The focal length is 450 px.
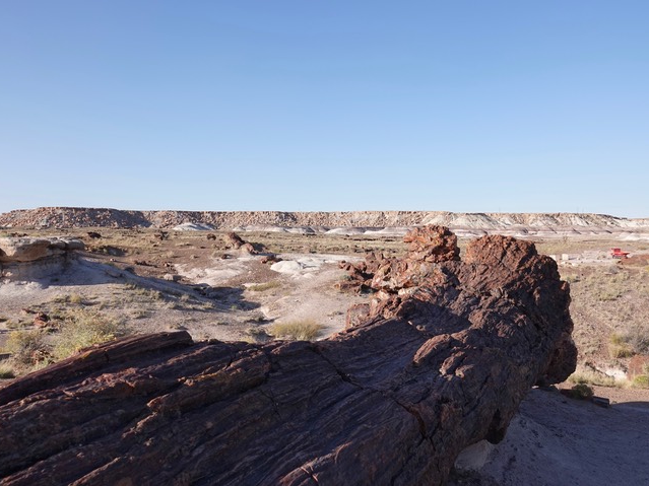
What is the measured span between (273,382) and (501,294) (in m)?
6.10

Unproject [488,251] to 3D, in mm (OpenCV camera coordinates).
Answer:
(3836, 194, 10612)

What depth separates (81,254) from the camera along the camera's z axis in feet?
110

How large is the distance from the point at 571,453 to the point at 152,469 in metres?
8.71

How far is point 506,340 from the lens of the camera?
8219mm

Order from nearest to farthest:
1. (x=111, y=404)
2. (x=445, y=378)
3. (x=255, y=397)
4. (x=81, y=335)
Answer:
(x=111, y=404) → (x=255, y=397) → (x=445, y=378) → (x=81, y=335)

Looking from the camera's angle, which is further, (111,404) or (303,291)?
(303,291)

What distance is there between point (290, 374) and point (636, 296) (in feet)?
83.2

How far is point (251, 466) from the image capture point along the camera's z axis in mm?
4129

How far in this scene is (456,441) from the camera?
6.02m

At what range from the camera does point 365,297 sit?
24.9m

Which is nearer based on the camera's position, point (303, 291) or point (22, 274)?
point (22, 274)

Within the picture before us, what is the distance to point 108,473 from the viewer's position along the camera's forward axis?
3475mm

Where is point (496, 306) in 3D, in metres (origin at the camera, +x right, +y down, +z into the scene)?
(3.42, 1.28, 9.03)

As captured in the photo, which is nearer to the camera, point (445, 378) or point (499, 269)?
point (445, 378)

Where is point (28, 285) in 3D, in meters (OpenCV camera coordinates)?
(-13.39, 1.94, 19.84)

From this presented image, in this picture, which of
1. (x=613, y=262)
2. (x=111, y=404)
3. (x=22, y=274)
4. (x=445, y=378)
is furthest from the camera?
(x=613, y=262)

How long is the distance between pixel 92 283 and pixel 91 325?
990 cm

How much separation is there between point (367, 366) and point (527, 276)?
17.8 ft

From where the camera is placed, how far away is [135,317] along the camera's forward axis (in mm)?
17548

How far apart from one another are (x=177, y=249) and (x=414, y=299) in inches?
1538

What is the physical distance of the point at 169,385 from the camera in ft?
14.5

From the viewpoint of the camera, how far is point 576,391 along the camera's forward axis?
40.8 feet
